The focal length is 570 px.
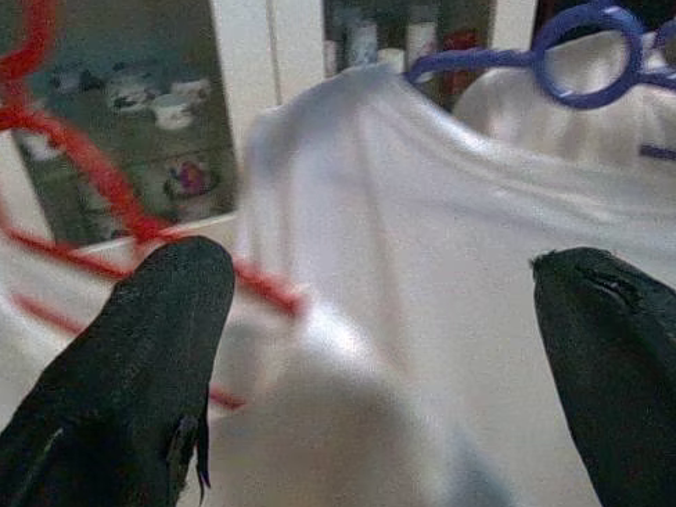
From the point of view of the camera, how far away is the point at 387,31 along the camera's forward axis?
2.807 ft

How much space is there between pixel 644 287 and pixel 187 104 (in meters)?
0.763

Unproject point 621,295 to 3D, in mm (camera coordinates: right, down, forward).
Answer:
(38, 6, 76)

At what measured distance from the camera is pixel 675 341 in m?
0.068

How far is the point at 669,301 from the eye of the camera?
0.243 ft

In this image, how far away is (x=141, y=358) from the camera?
0.066 metres

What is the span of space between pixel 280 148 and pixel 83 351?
0.243 meters

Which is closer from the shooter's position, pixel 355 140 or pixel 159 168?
pixel 355 140

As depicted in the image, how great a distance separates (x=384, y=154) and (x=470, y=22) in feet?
2.044

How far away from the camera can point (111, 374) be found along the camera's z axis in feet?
0.208

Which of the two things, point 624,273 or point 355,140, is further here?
point 355,140

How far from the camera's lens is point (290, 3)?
2.052 feet

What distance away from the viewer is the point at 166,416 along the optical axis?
72mm

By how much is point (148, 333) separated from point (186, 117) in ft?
2.492

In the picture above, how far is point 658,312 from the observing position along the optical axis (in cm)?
7.2

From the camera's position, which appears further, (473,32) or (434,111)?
(473,32)

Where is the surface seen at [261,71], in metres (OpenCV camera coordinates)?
(-0.092, -0.218, 0.665)

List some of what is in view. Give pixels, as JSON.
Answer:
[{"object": "red hanger", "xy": [21, 103]}]
